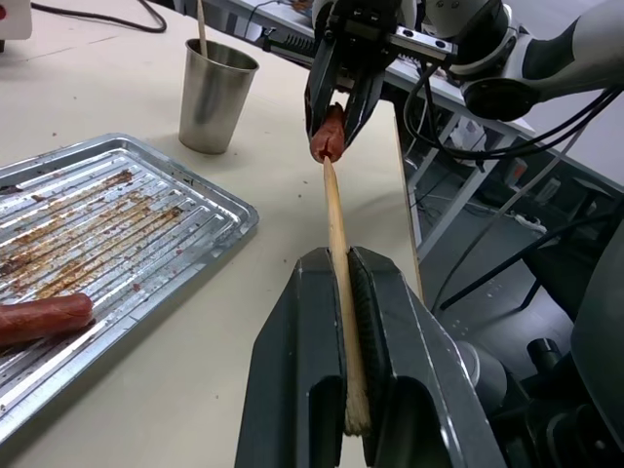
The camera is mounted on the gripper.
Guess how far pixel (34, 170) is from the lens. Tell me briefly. Estimated at 24.6 centimetres.
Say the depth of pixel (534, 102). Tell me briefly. About 35.9 centimetres from the camera.
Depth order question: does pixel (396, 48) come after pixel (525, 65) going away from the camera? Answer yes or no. no
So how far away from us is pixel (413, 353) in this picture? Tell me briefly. Approximately 6.2 centimetres.
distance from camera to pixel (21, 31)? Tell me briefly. The depth is 34.0 centimetres.
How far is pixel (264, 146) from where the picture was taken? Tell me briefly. Somewhere near 41.4 centimetres.
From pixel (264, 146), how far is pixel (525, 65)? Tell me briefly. I get 26.1 centimetres.
